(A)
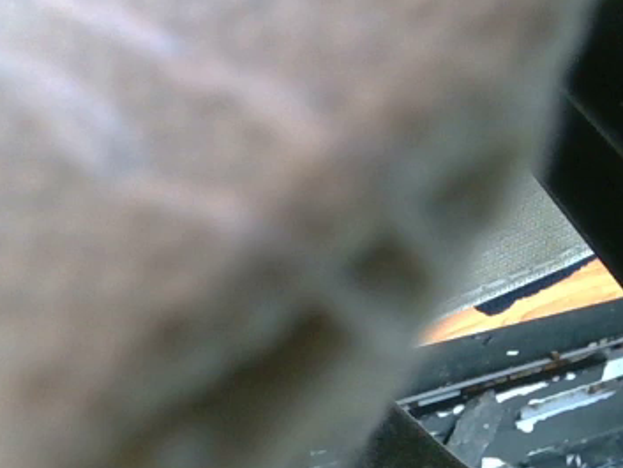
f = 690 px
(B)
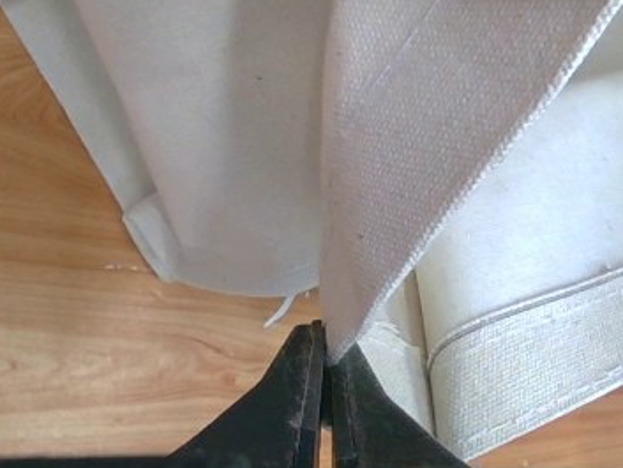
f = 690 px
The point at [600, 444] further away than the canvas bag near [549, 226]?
yep
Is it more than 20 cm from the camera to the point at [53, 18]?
yep
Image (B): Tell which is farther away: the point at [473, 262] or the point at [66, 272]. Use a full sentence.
For the point at [473, 262] versus the point at [66, 272], the deeper object is the point at [66, 272].
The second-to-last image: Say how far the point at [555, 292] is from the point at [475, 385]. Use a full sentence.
A straight line from the point at [555, 292] to the point at [475, 385] would be 6.0 cm long.
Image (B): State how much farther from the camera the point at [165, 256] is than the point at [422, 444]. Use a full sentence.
The point at [165, 256] sits deeper in the scene than the point at [422, 444], by 18.3 cm.
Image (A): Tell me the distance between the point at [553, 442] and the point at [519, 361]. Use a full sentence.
Going straight from the point at [553, 442] to the point at [519, 361] covers 5.1 cm.
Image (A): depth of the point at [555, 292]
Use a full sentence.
From where the picture was taken, the point at [555, 292] is about 33.2 cm away.
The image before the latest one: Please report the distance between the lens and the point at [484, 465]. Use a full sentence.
The camera sees the point at [484, 465] at a depth of 33.6 cm.
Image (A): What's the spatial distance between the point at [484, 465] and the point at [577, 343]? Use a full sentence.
The point at [484, 465] and the point at [577, 343] are 8.3 cm apart.
